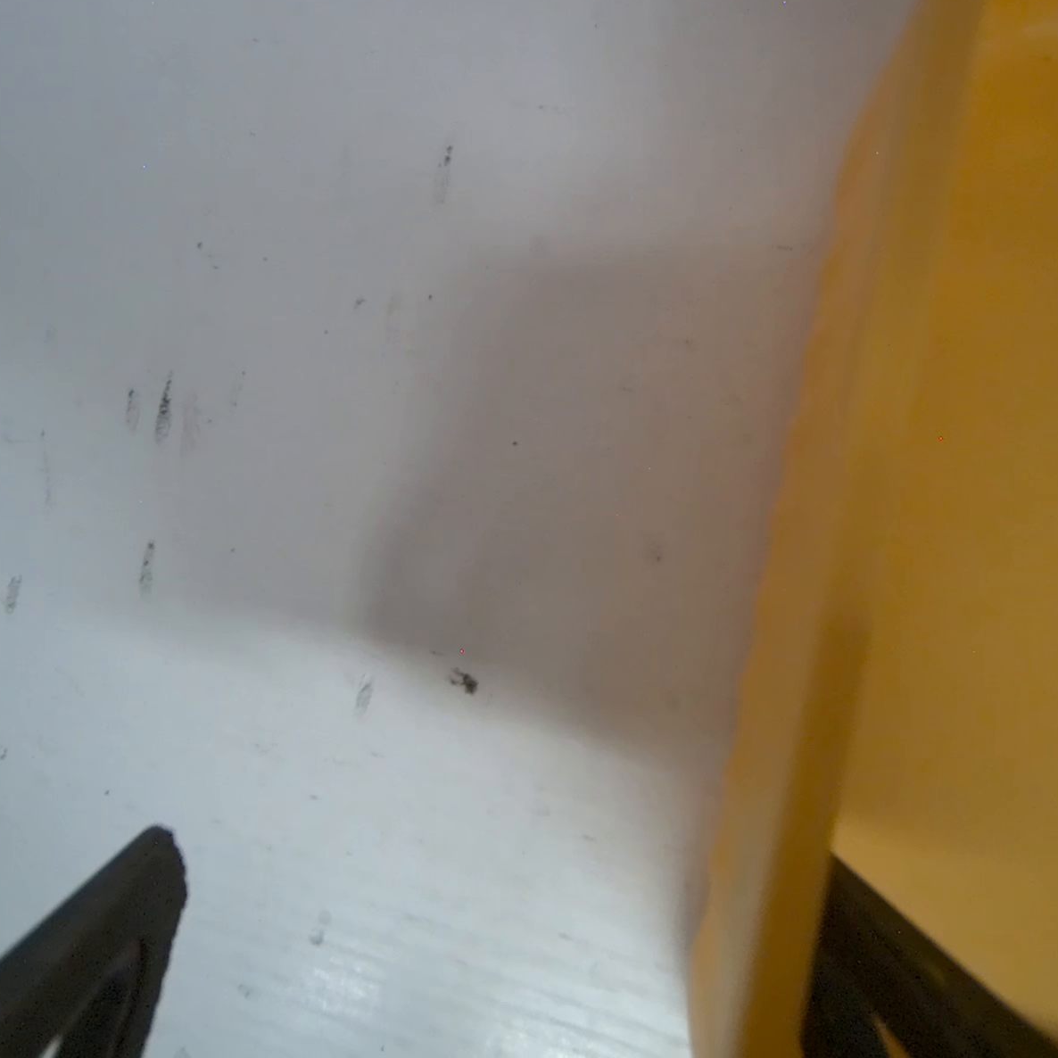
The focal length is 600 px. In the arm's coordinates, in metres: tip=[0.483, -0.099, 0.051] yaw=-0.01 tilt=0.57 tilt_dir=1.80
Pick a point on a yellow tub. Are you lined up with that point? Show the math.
Yellow tub: at (1039, 669)
Spot straight below the gripper: (490, 771)
Gap right in the picture ~ 0.106 m
Gap up in the picture ~ 0.024 m
Picture right, in the arm's axes = (cos(yaw), sin(yaw)) = (cos(-0.01), sin(-0.01)) = (1.000, -0.010)
Picture up, in the arm's axes = (-sin(yaw), cos(yaw)) = (0.010, 1.000)
Move = gap right * picture right + gap up * picture up = 0.106 * (1.000, -0.010) + 0.024 * (0.010, 1.000) = (0.106, 0.023) m
Target = tip + move = (0.483, -0.099) + (0.106, 0.023) = (0.589, -0.076) m
Distance to move = sqrt(0.106**2 + 0.023**2) = 0.108 m
Lined up (within 0.02 m)? 0.108 >= 0.02, so no
